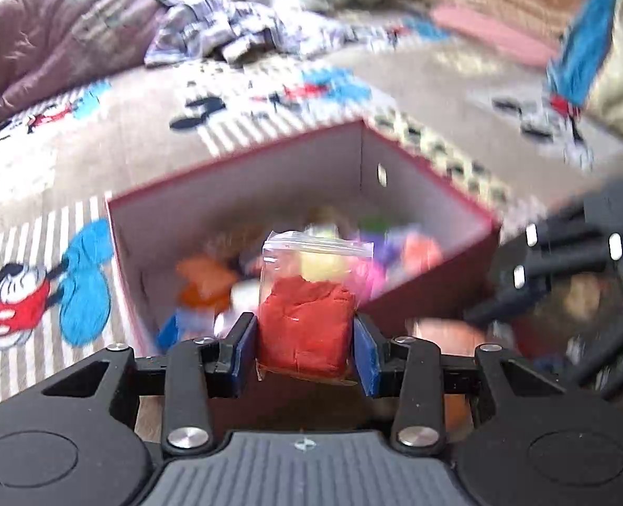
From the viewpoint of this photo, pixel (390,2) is 133 centimeters away.
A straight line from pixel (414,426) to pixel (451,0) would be 138 centimeters long.
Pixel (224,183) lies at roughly 37 centimeters from the camera.
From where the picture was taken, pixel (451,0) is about 104 centimeters away.
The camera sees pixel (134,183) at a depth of 51 centimeters.
